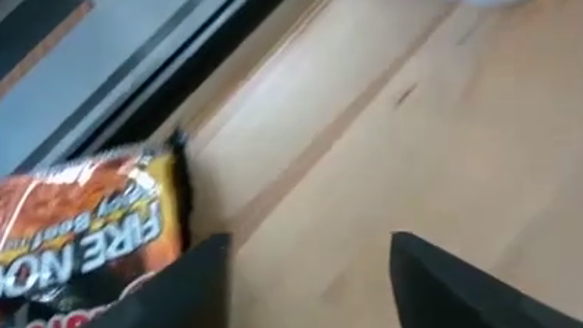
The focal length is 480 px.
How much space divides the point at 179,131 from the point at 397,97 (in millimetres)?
117

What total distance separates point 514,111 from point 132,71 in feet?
0.67

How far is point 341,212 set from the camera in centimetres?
20.6

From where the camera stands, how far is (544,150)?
0.19 metres

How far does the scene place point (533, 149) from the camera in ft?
0.63

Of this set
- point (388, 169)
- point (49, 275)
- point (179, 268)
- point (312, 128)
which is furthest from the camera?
point (312, 128)

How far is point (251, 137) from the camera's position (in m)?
0.24

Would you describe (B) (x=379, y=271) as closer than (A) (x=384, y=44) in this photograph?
Yes

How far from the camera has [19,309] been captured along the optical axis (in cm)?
16.5

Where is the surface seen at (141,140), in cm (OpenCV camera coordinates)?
(-8.4, -1.3, 26.4)

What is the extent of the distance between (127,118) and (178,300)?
207 mm

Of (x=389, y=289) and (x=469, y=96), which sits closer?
(x=389, y=289)

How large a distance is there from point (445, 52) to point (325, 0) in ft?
0.27

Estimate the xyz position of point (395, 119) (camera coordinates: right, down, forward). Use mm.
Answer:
(48, -20, 221)

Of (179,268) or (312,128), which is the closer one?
(179,268)

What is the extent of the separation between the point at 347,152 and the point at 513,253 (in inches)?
3.19

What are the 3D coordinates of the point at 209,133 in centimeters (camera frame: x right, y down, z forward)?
(-4.4, -1.6, 25.4)

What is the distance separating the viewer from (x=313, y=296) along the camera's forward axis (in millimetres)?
190

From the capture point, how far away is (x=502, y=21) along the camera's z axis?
0.23 metres

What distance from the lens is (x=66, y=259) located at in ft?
0.59

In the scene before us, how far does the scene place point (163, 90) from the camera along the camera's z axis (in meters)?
0.26

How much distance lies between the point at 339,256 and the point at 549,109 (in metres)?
0.11

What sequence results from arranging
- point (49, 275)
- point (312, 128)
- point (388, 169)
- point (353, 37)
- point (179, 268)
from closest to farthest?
point (179, 268)
point (49, 275)
point (388, 169)
point (312, 128)
point (353, 37)
